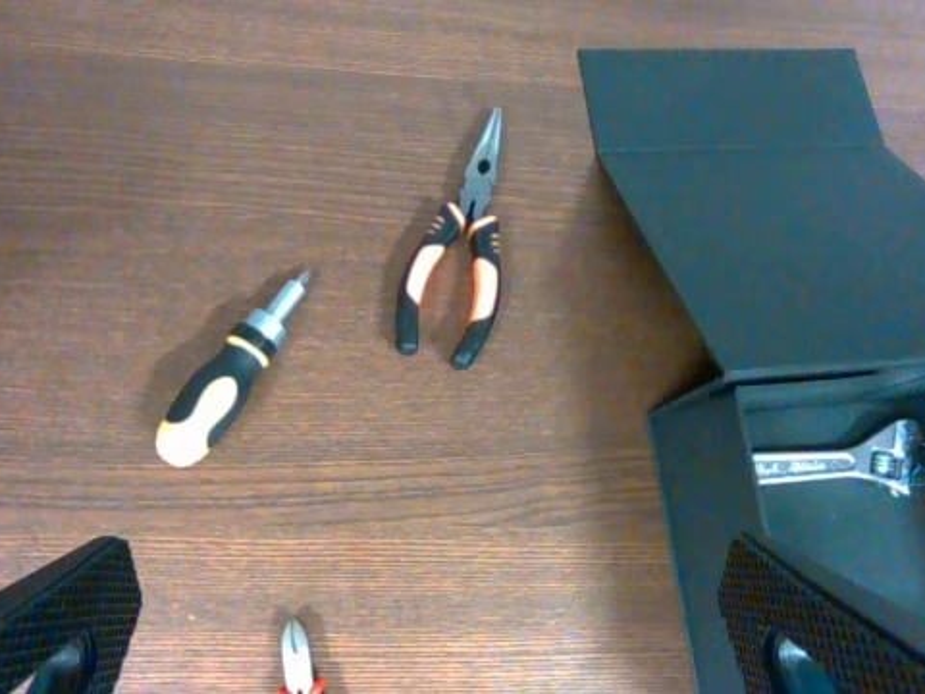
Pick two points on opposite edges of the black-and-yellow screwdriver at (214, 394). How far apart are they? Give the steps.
True size: about 10.9 cm
Edge pixels: (170, 461), (291, 280)
Apparent size = sqrt((291 - 170)^2 + (461 - 280)^2) = 218 px
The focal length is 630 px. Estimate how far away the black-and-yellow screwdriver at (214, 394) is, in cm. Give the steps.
Distance = focal length * true size / apparent size = 630 * 10.9 / 218 = 31.5 cm
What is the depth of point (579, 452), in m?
0.338
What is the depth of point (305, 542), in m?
0.312
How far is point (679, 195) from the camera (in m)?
0.350
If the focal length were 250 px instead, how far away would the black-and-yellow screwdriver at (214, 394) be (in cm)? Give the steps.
Distance = focal length * true size / apparent size = 250 * 10.9 / 218 = 12.5 cm
